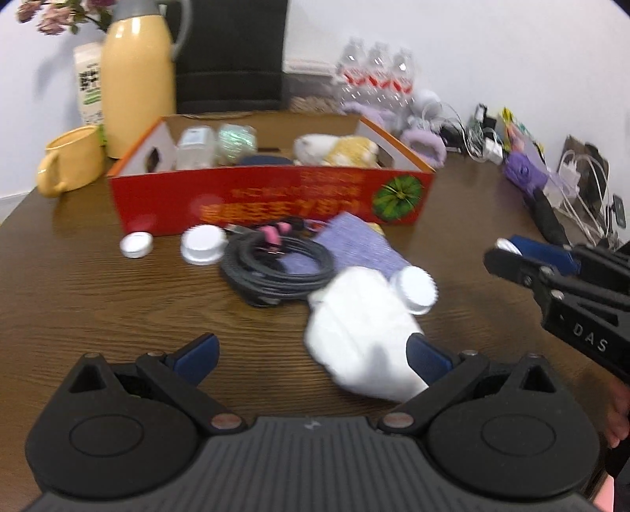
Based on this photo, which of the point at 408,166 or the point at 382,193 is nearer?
the point at 382,193

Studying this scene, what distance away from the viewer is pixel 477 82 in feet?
2.06

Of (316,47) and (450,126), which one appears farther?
(450,126)

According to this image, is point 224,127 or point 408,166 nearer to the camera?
point 408,166

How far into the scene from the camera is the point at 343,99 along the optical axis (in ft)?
1.98

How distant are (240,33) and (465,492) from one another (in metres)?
0.64

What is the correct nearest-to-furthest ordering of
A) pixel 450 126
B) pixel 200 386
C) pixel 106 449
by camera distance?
pixel 106 449 → pixel 200 386 → pixel 450 126

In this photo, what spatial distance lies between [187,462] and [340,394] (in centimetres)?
14.3

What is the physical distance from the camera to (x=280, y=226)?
26.5cm

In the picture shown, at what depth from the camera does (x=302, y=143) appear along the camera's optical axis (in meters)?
0.39

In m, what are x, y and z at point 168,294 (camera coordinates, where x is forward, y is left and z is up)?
(0.215, 0.116, -0.025)

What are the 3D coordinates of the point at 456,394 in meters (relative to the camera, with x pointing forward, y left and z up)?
(0.069, -0.040, -0.036)

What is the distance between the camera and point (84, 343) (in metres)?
0.17

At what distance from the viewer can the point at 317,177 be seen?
0.26 metres

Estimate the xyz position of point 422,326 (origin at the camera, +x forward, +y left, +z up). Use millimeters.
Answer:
(221, -88, -51)

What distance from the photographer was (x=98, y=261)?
9.06 inches

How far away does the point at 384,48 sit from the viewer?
541mm

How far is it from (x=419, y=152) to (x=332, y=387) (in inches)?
18.68

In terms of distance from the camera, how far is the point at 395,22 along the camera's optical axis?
1.680 ft

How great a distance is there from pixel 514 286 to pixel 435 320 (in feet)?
0.44

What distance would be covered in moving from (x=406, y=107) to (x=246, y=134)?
48.1 centimetres

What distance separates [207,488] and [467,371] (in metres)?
0.08

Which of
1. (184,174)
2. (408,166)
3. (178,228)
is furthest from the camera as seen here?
(408,166)
